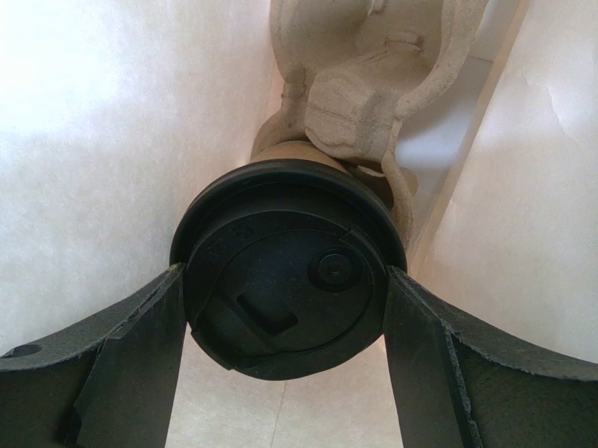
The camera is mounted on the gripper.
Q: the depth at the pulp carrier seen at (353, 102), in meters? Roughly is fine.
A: 0.16 meters.
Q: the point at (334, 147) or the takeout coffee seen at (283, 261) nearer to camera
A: The takeout coffee seen at (283, 261).
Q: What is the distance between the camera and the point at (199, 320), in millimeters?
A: 140 millimeters.
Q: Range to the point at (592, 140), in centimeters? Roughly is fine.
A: 18 centimeters.
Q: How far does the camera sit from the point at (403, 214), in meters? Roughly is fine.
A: 0.18 meters.
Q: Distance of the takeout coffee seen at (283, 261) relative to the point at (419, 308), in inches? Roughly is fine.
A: 2 inches.
